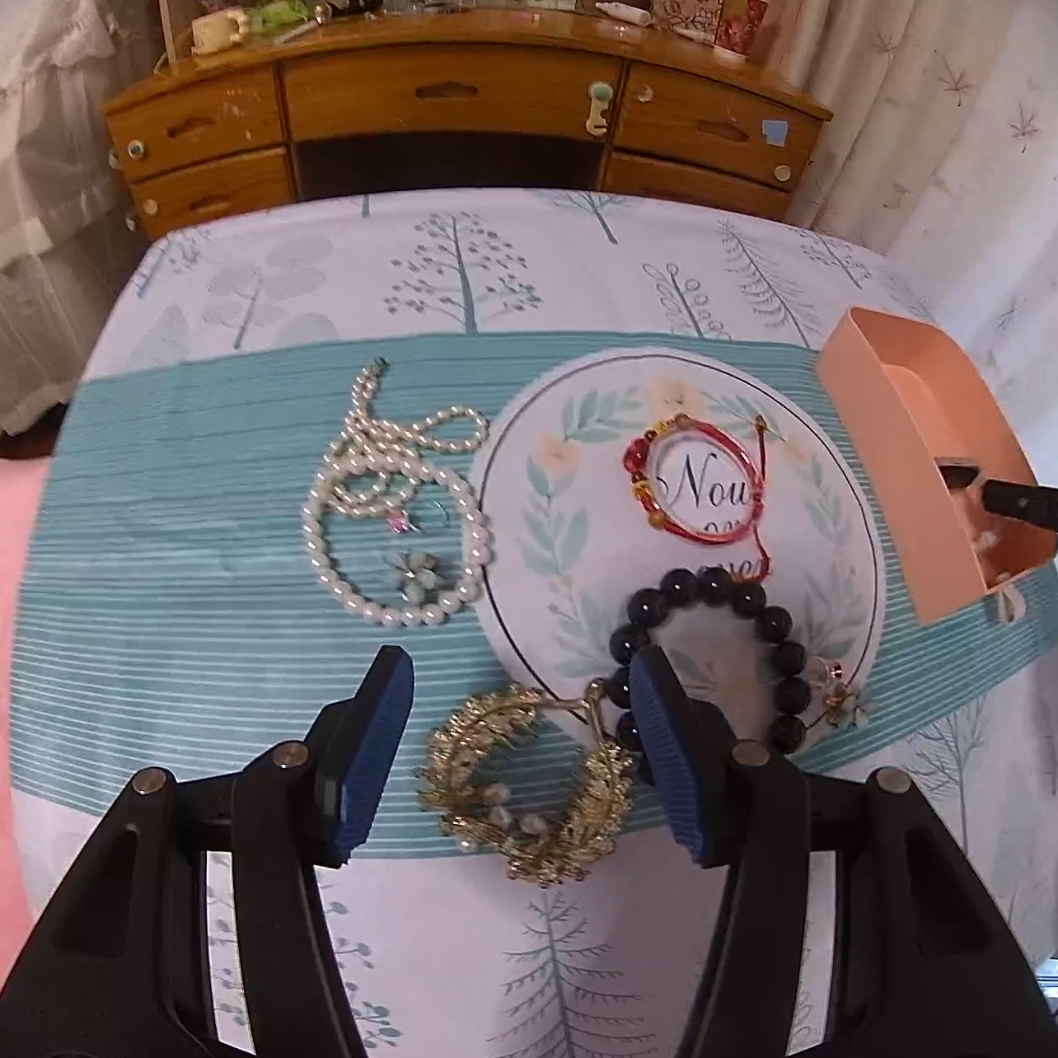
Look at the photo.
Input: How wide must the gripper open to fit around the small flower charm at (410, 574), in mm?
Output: ~20 mm.
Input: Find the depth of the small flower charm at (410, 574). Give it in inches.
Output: ~7.3 in.
